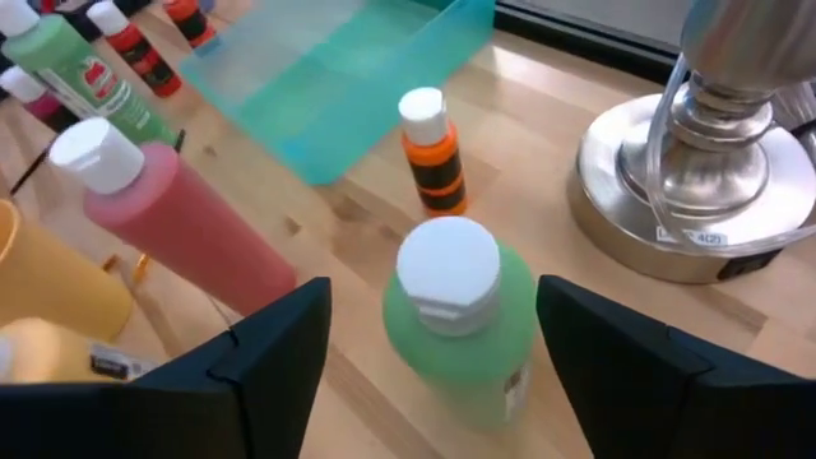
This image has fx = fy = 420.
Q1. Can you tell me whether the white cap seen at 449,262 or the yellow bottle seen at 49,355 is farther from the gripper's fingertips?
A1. the yellow bottle

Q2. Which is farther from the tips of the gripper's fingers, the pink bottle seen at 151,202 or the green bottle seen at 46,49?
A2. the green bottle

